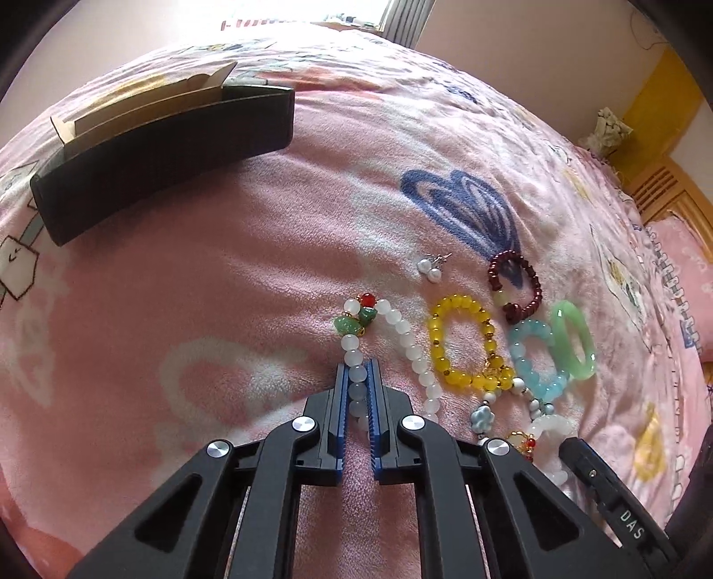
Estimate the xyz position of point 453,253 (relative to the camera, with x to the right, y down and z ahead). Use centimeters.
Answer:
(6.6, -3.6, 17.4)

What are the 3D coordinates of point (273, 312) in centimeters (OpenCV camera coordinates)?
(-3.7, 0.3, 12.3)

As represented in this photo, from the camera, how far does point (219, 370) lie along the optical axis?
0.103m

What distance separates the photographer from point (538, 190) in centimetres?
28.0

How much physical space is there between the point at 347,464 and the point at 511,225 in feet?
0.768

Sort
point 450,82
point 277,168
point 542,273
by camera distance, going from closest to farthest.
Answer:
point 277,168 < point 542,273 < point 450,82

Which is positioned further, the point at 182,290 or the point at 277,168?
the point at 277,168

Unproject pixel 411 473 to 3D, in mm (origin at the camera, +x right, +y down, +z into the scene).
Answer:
(16, 47, 66)

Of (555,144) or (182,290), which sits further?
(555,144)

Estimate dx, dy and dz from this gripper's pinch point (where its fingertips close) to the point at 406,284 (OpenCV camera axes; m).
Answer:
(0.029, -0.047, 0.023)

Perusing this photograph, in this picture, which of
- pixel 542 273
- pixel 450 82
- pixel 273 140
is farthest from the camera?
pixel 450 82

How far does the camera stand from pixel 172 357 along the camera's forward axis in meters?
0.098

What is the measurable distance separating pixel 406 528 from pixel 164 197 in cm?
21.8

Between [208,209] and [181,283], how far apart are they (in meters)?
0.051

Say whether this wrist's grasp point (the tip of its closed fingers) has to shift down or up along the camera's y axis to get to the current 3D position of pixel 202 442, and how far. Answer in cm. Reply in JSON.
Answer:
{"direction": "down", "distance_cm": 1.9}

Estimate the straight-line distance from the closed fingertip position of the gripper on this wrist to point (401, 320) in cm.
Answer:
3.9

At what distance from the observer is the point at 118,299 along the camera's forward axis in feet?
0.323

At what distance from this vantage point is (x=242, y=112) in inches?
4.17

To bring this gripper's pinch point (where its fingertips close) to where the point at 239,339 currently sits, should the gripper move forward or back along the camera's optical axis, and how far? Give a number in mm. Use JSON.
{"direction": "back", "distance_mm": 18}

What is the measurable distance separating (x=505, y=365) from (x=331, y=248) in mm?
125

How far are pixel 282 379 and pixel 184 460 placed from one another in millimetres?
57

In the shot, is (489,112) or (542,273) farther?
(489,112)

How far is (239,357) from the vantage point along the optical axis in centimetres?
10.9

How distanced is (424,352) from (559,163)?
0.679 metres

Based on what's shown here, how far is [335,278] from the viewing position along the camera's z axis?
14.1 cm

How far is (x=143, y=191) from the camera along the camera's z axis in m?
0.094

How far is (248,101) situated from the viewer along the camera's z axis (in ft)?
0.340
